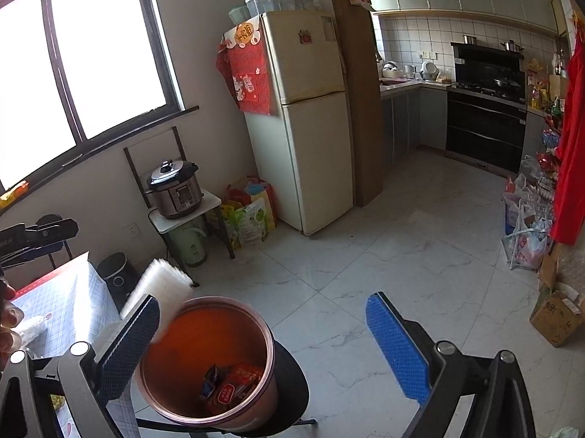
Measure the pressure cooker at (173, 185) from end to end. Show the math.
True size ≈ 32.4 cm
Edges: (170, 159), (179, 218)
Size in pixels = √((179 - 170)² + (218 - 159)²) = 60 px
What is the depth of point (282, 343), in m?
1.090
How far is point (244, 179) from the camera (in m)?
1.910
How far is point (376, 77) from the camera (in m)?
1.411
